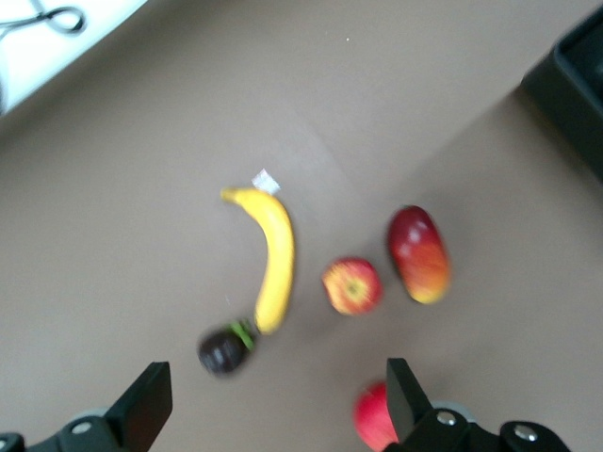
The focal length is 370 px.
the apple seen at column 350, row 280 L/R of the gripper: right
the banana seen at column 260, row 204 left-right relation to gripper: left
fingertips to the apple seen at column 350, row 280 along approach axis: 26.2 cm
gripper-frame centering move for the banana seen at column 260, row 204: left 4.5 cm, up 6.8 cm
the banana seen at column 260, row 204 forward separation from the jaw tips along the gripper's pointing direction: 29.9 cm
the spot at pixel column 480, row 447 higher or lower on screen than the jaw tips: lower
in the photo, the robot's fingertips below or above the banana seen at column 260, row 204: below
